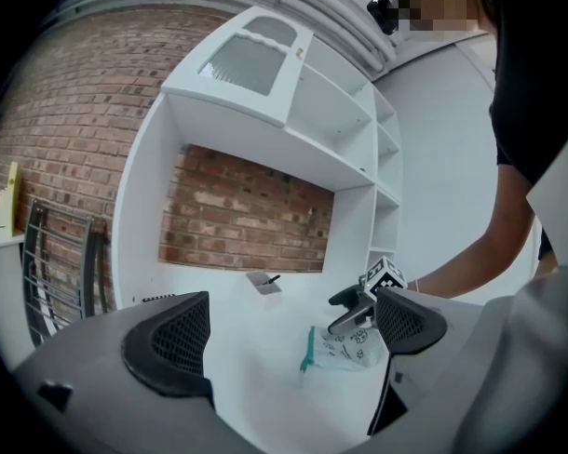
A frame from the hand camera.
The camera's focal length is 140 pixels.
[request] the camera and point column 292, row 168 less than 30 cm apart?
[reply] No.
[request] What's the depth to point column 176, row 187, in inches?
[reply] 18.2 in.
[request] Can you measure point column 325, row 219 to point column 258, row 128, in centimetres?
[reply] 59.4 cm.
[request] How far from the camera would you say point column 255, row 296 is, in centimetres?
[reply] 42.2 cm.
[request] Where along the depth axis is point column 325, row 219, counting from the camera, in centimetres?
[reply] 78.0 cm.
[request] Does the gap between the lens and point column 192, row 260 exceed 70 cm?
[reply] No.
